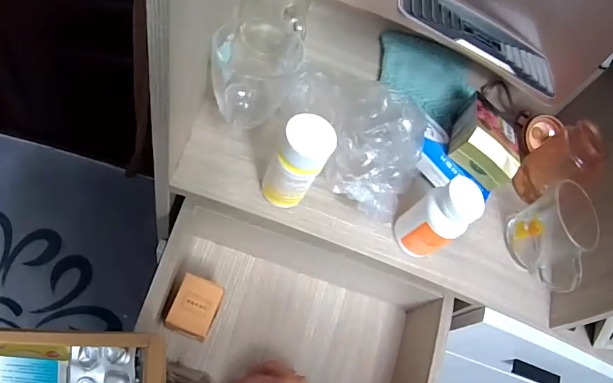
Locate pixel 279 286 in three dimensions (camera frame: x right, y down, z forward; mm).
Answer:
(-34, 123, 561)

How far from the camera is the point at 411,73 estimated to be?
1.923ft

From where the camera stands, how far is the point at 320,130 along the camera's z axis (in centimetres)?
36.8

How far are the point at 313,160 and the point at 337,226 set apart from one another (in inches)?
4.45

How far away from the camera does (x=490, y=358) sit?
0.578 m

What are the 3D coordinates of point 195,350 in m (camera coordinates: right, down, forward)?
(-0.131, 0.192, 0.492)

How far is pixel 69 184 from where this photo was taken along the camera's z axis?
1.340 meters

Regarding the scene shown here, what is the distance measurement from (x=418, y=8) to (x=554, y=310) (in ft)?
1.326

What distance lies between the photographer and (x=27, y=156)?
1345 millimetres

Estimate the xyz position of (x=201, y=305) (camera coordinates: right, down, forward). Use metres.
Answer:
(-0.114, 0.125, 0.462)

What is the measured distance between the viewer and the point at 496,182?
0.486 m

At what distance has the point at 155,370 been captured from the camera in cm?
29.0

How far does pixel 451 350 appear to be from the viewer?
582mm

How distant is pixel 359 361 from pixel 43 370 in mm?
393

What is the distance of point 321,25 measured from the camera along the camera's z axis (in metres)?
0.593

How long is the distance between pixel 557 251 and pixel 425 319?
0.221 m
